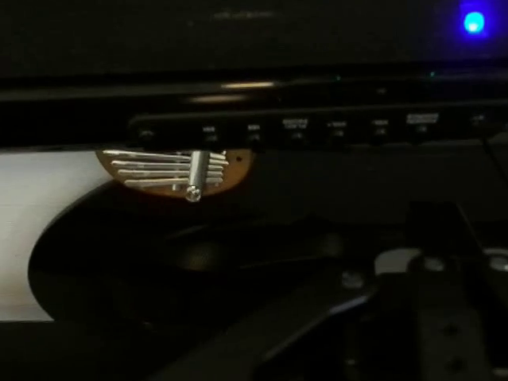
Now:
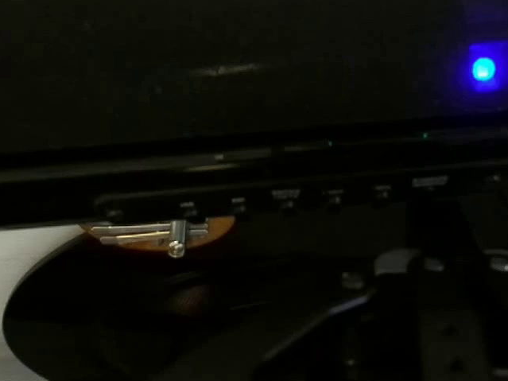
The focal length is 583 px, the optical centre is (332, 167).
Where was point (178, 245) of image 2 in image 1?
[195, 190]
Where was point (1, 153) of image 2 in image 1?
[51, 73]
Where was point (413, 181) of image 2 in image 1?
[408, 117]
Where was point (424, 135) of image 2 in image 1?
[419, 75]
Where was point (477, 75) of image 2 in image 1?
[468, 27]
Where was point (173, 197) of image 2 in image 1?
[198, 121]
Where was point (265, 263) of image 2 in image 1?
[273, 223]
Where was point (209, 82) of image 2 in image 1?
[232, 22]
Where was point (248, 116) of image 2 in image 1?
[265, 52]
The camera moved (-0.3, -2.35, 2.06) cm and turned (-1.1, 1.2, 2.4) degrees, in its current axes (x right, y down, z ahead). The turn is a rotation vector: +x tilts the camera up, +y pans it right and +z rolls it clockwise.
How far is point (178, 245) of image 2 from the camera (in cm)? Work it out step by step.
Same point in image 1: (195, 190)
Lens distortion: small
With the camera's turn undone = (195, 190) rotated by (1.1, -1.2, -2.4) degrees = (183, 185)
Disparity in y = 185 - 245 = -60 px
Pixels from centre = 185 - 167 = 18 px
Depth = (focal length * move down - pixels from centre * move ahead) / disparity = (583 * (-2.35) - 18 * 2.06) / (-60) = (-1370.05 - 37.08) / (-60) = -1407.13 / (-60) = 23.5 cm
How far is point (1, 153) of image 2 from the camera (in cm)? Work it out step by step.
Same point in image 1: (51, 73)
Lens distortion: small
With the camera's turn undone = (51, 73) rotated by (1.1, -1.2, -2.4) degrees = (31, 73)
Disparity in y = 73 - 153 = -80 px
Pixels from centre = 73 - 167 = -94 px
Depth = (focal length * move down - pixels from centre * move ahead) / disparity = (583 * (-2.35) - (-94) * 2.06) / (-80) = (-1370.05 - (-193.64)) / (-80) = -1176.41 / (-80) = 14.7 cm
